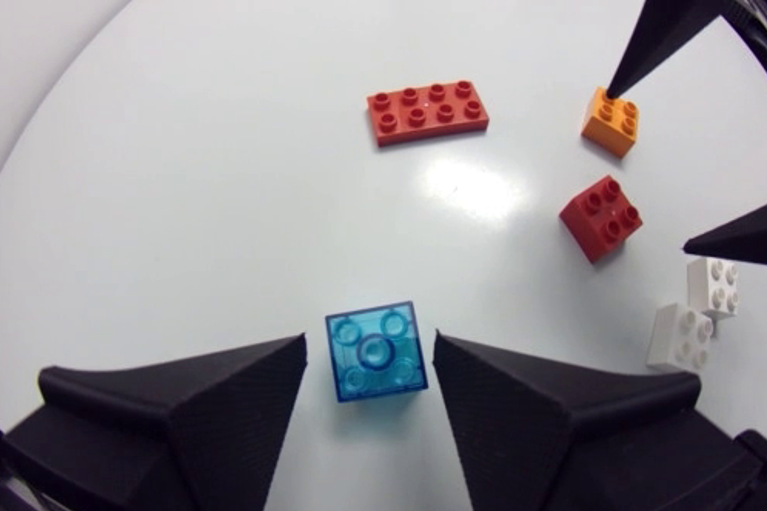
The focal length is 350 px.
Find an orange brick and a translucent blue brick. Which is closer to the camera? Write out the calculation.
Orange brick: pixel (607, 128), depth ~ 15.7 cm
Translucent blue brick: pixel (375, 347), depth ~ 11.4 cm
Comparison: 11.4 < 15.7
Closer to the camera: translucent blue brick
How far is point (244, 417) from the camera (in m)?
0.065
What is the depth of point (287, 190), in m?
0.182
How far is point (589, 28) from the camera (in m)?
0.207
